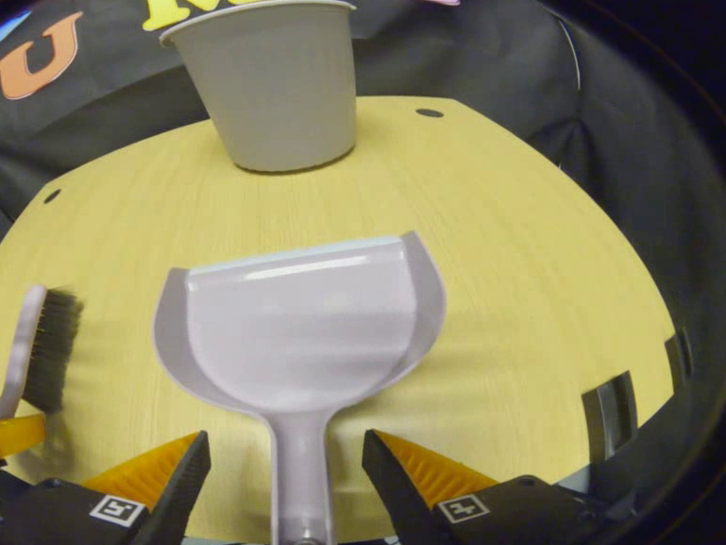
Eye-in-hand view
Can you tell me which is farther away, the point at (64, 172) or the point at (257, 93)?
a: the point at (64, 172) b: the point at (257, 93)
a
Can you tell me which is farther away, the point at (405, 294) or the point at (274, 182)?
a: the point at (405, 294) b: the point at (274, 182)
b
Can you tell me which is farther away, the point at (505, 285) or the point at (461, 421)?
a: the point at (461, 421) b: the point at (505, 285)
b
